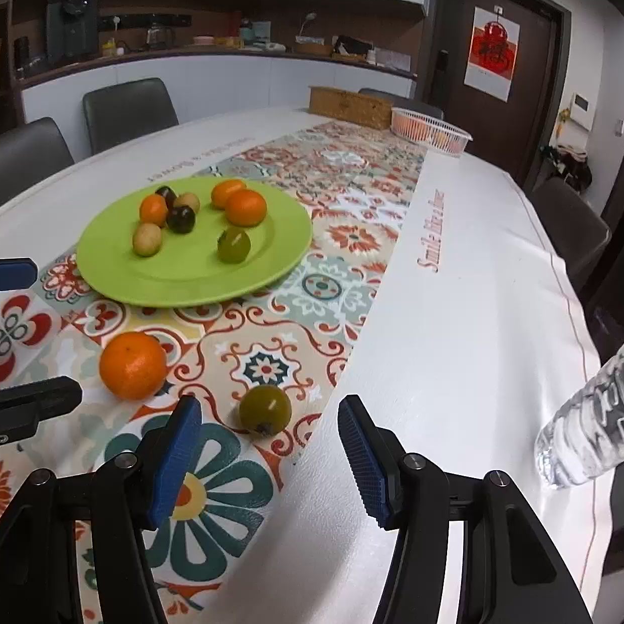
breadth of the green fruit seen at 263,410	2.7 cm
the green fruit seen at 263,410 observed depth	14.7 cm
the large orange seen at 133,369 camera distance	14.9 cm
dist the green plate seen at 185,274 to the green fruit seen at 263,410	13.6 cm
